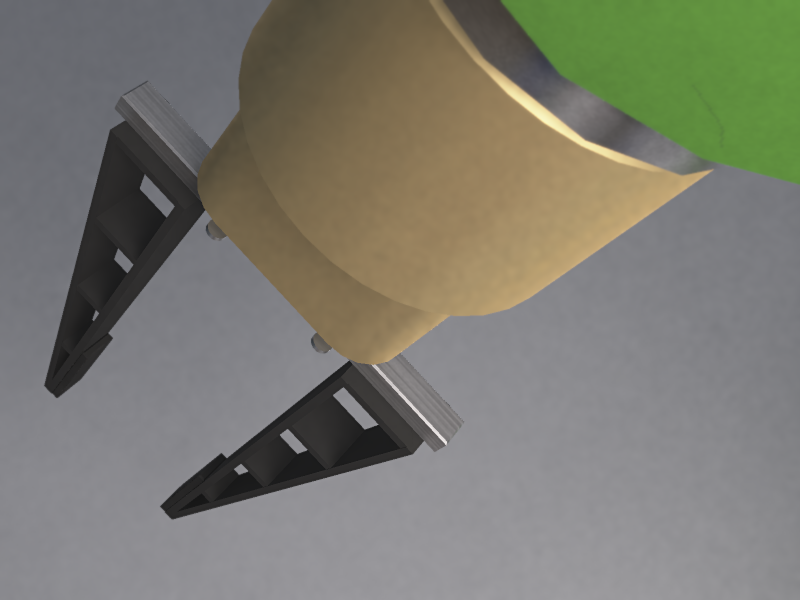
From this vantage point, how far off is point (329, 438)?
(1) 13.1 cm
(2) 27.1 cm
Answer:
(2) 27.1 cm
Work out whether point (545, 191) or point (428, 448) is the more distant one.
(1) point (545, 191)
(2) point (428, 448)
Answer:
(2) point (428, 448)
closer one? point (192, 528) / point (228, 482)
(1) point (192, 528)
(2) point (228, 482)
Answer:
(2) point (228, 482)
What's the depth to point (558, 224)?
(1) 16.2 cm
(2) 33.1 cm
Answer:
(1) 16.2 cm
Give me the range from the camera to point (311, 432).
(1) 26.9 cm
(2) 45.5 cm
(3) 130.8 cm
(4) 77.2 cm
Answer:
(1) 26.9 cm
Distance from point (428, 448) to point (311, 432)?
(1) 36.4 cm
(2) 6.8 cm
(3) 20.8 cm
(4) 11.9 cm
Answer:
(3) 20.8 cm
